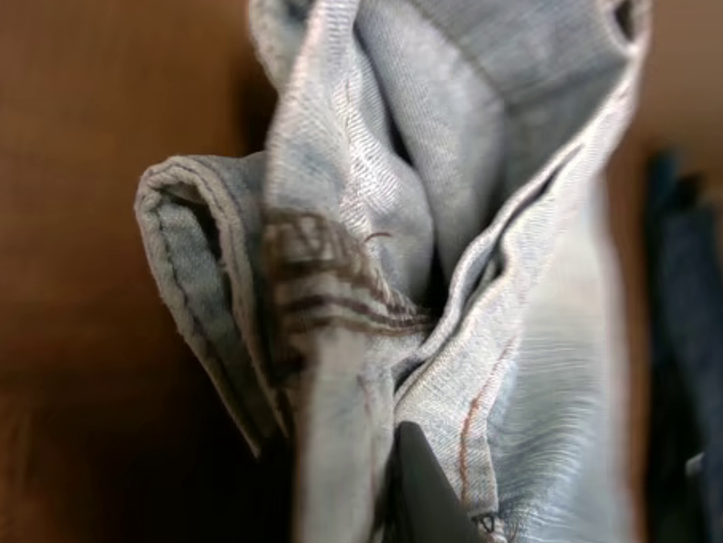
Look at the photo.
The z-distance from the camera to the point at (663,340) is 22.2 inches.
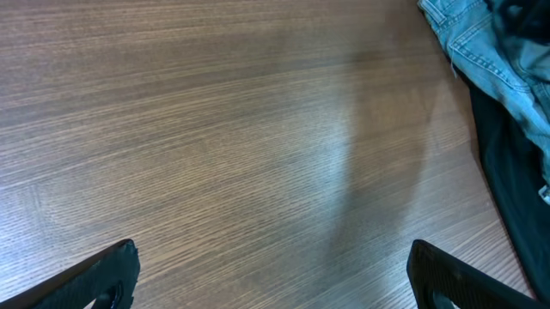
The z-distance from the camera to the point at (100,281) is 2.9 inches.
